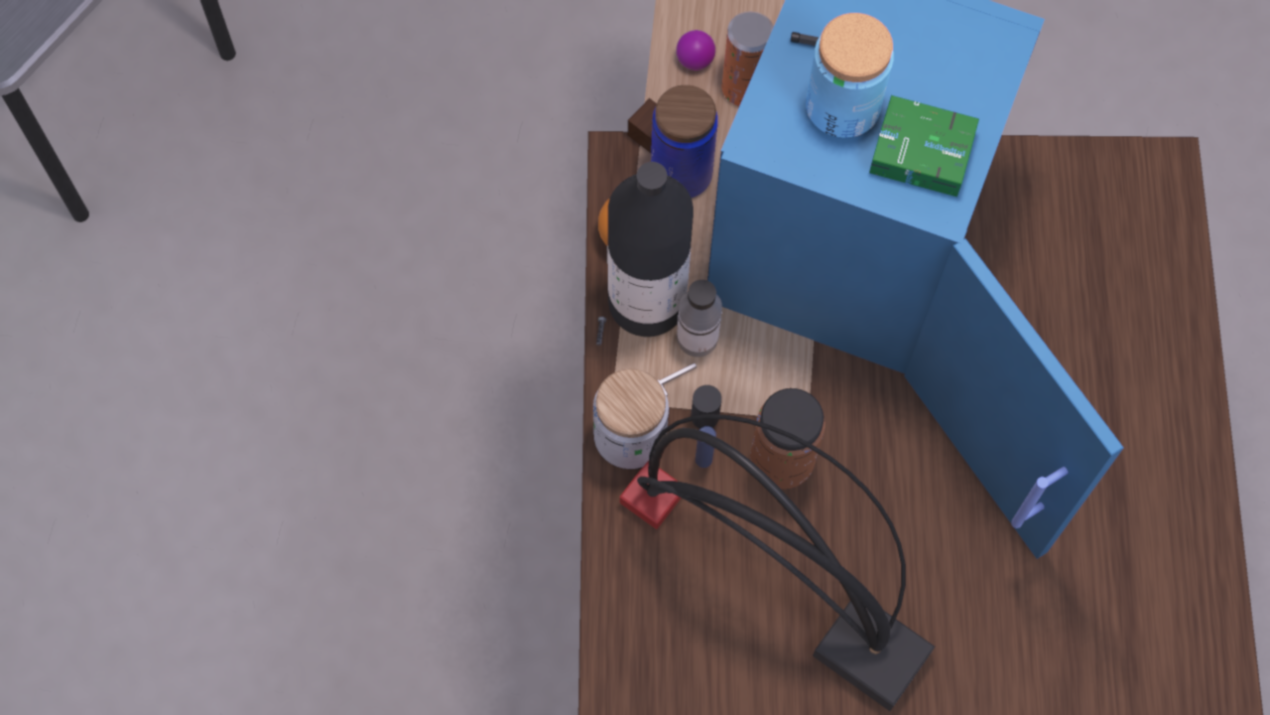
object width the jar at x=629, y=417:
0.08 metres
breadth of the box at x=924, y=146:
0.09 metres
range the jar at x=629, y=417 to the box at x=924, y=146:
0.42 metres
